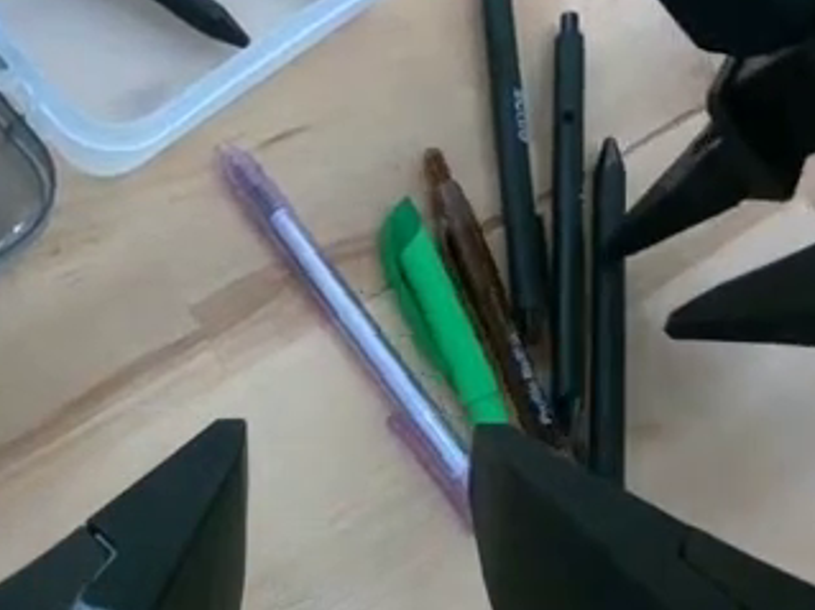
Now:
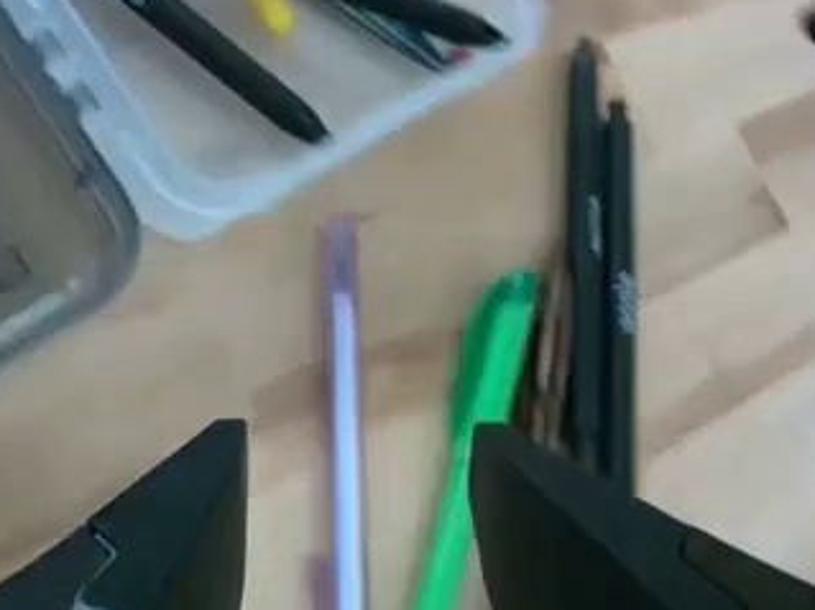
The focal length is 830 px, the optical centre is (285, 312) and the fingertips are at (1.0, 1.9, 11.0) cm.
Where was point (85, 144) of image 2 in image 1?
[2, 103]
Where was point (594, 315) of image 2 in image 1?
[524, 210]
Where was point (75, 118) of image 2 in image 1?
out of view
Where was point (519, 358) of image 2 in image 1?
[448, 274]
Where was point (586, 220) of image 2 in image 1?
[511, 113]
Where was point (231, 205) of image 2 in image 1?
[152, 138]
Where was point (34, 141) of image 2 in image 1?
out of view
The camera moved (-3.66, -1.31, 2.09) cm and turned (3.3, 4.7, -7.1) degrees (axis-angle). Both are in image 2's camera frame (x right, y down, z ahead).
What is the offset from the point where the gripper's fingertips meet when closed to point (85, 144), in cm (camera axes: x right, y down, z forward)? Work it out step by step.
In image 1: (2, 103)
Lens distortion: small
Corrected for the turn = (2, 103) rotated by (-3.3, -4.7, 7.1) degrees = (-46, 110)
Disparity in x = -46 - 85 = -131 px
Pixels from centre = -46 - 285 = -331 px
Depth = (focal length * move right - pixels from centre * move ahead) / disparity = (830 * (-3.66) - (-331) * 2.09) / (-131) = (-3037.8 - (-691.79)) / (-131) = -2346.01 / (-131) = 17.9 cm
Right of the camera = (x - centre x) * depth / focal length = (85 - 285) * 17.9 / 830 = -4.3 cm
Down from the camera = (y - centre y) * depth / focal length = (144 - 312) * 17.9 / 830 = -3.6 cm
Offset = (right, down, depth) - fingertips = (-4.3, -3.6, 17.9) - (1.0, 1.9, 11.0) = (-5.3, -5.5, 6.9) cm
If I closed now, would that point be between the fingertips? no
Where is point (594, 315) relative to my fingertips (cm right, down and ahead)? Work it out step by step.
In image 1: (524, 210)
Lens distortion: small
Corrected for the turn = (524, 210) rotated by (-3.3, -4.7, 7.1) degrees = (459, 285)
Disparity in x = 459 - 594 = -135 px
Pixels from centre = 459 - 285 = 174 px
Depth = (focal length * move right - pixels from centre * move ahead) / disparity = (830 * (-3.66) - 174 * 2.09) / (-135) = (-3037.8 - 363.66) / (-135) = -3401.46 / (-135) = 25.2 cm
Right of the camera = (x - centre x) * depth / focal length = (594 - 285) * 25.2 / 830 = 9.4 cm
Down from the camera = (y - centre y) * depth / focal length = (315 - 312) * 25.2 / 830 = 0.1 cm
Offset = (right, down, depth) - fingertips = (9.4, 0.1, 25.2) - (1.0, 1.9, 11.0) = (8.4, -1.8, 14.2) cm
If I closed now, would that point be between the fingertips? no
